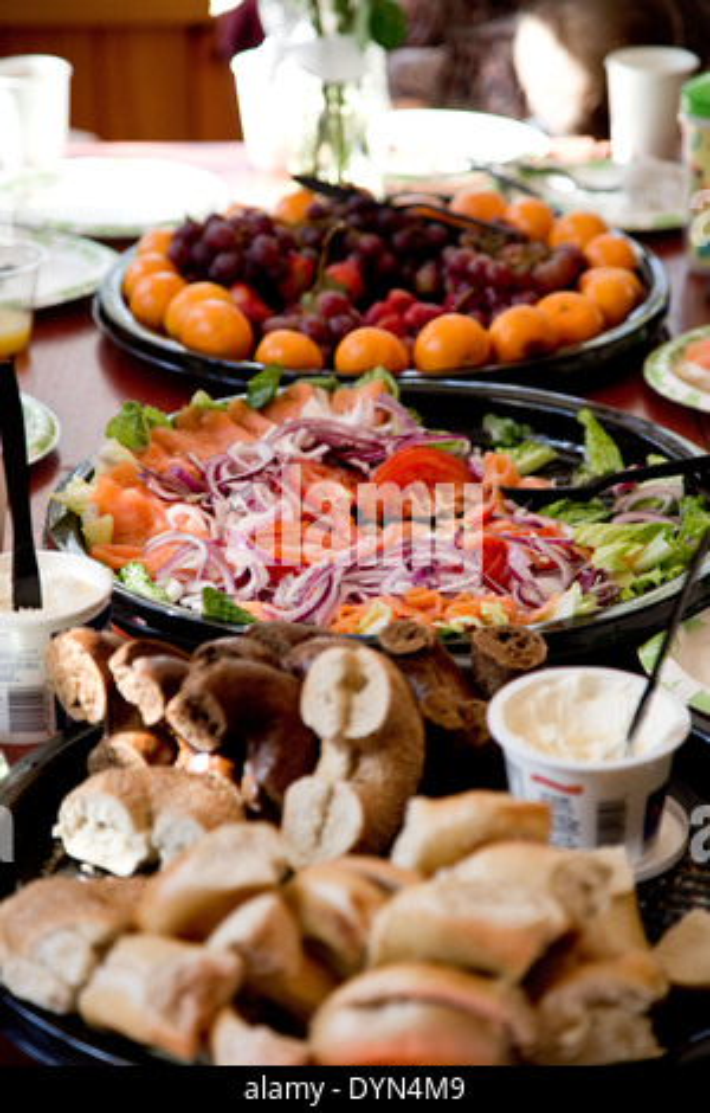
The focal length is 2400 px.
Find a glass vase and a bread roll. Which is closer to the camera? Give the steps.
Glass vase: at (337, 110), depth ≈ 208.6 cm
Bread roll: at (422, 1019), depth ≈ 105.7 cm
Comparison: 105.7 < 208.6
Answer: bread roll
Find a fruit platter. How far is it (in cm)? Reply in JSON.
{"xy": [384, 287], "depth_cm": 191.9}
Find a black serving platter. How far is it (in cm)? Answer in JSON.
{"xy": [510, 372], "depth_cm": 177.5}
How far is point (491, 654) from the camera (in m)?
1.281
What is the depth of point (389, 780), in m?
1.194
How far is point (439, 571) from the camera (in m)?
1.486
